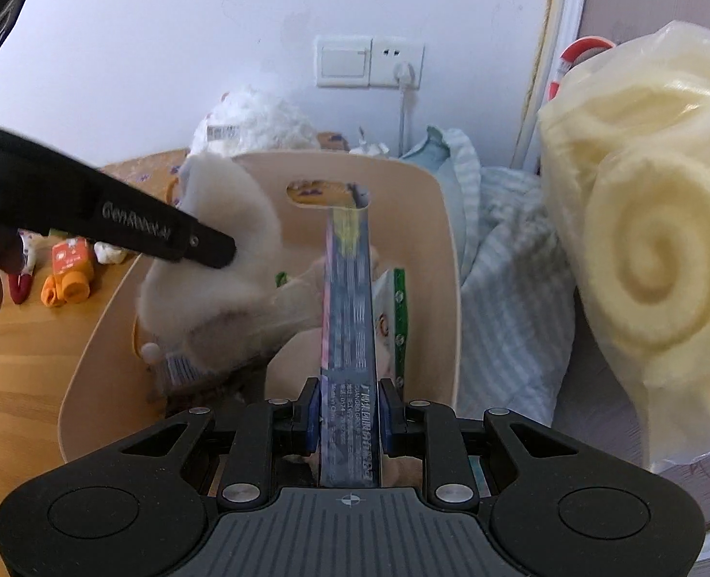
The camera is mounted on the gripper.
Operator: which of the spot at (214, 164) and the spot at (563, 233) does the camera see from farther away
Tell me briefly.
Robot: It would be the spot at (563, 233).
Operator: Distance of the spot at (559, 143) from the lens in m? Tell me briefly.
Robot: The camera is 0.189 m from the spot at (559, 143).
Operator: Checking: how far is the spot at (559, 143) from the spot at (475, 525) in m? Tell me briefly.
Robot: Around 0.223 m.
